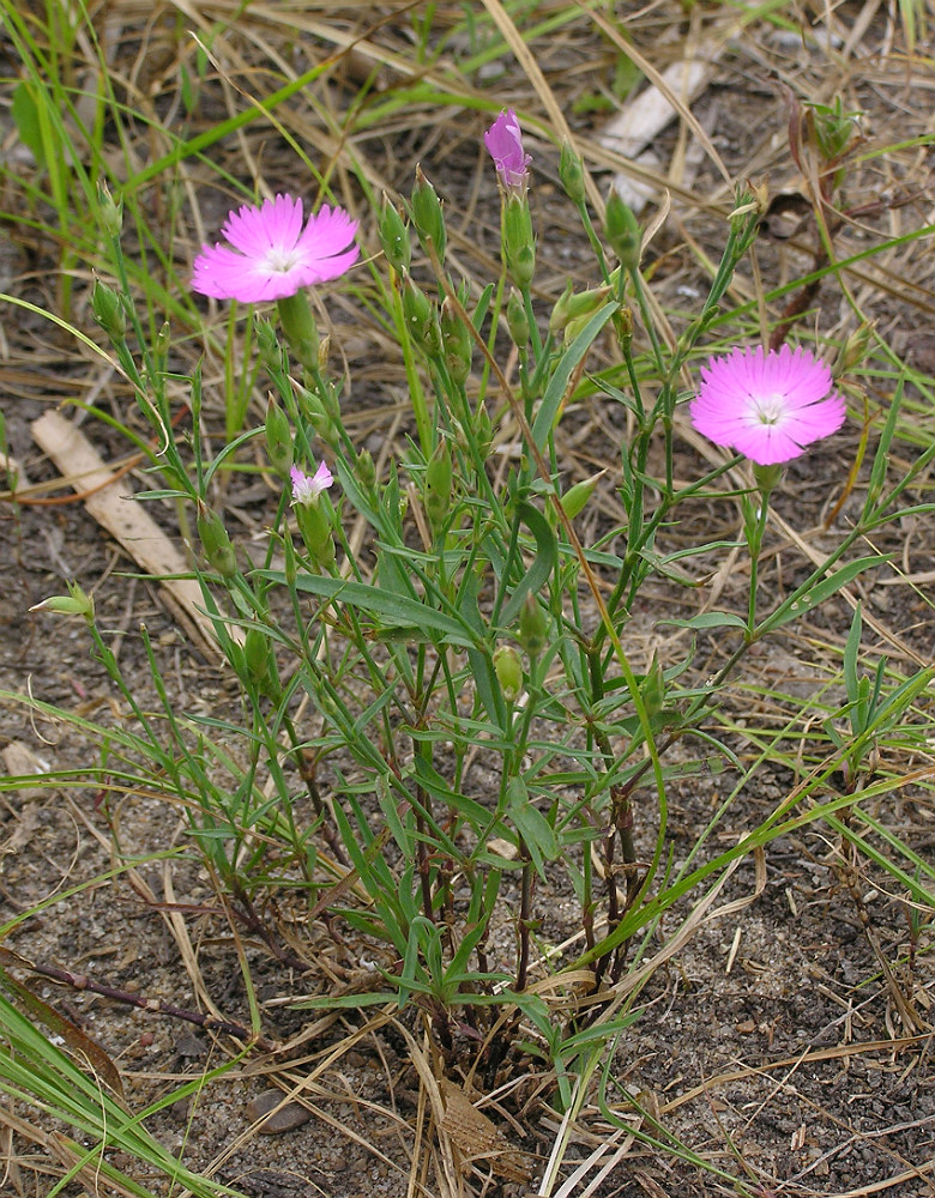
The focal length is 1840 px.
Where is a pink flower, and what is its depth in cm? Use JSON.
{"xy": [276, 252], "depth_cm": 30.3}
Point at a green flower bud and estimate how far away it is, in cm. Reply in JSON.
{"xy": [428, 216], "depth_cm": 31.2}
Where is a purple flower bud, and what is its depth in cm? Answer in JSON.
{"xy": [508, 153], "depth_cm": 31.2}
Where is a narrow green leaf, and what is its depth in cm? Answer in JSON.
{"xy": [566, 374], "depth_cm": 31.3}
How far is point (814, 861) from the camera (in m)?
0.398
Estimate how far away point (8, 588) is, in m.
0.457
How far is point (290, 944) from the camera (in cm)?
37.1
